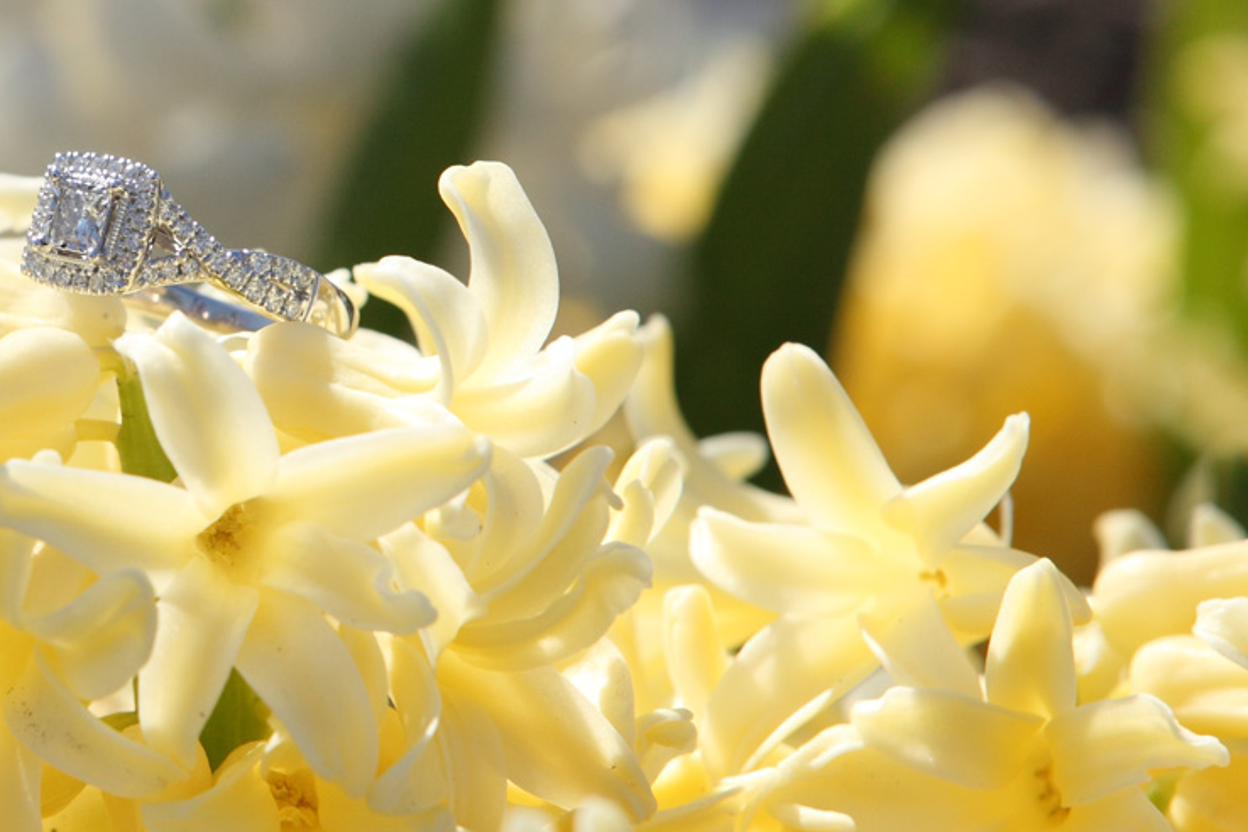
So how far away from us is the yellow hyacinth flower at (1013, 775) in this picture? Depth: 23.0 cm.
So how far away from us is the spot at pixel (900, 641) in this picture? Depth: 23.6 cm.
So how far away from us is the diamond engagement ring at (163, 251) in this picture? Depth: 25.7 cm.
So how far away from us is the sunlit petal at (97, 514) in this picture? Depth: 21.8 cm.
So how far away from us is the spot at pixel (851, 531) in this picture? Depth: 24.0 cm.
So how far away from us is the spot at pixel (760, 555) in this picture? Depth: 23.8 cm.
